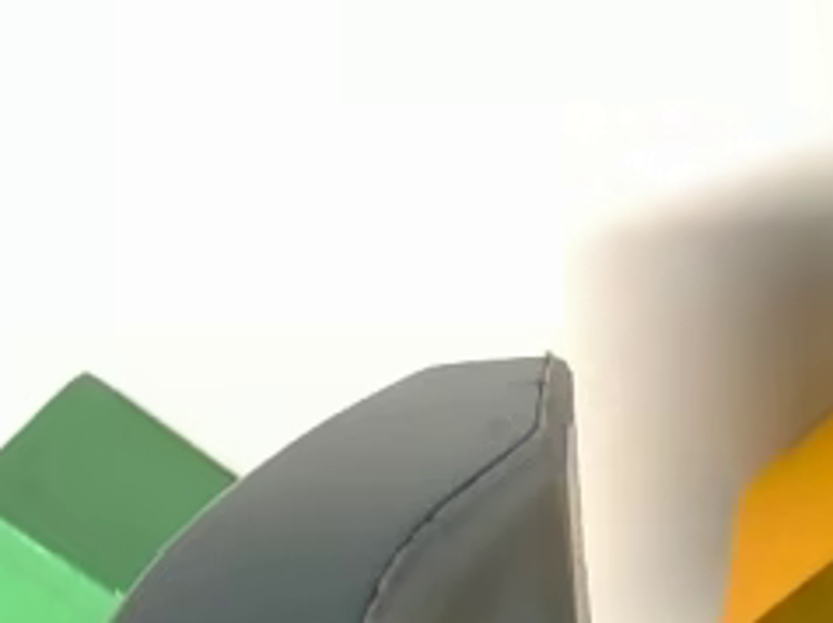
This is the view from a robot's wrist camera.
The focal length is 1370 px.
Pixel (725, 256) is 0.0 in above the table.
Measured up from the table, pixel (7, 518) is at 1.5 in.
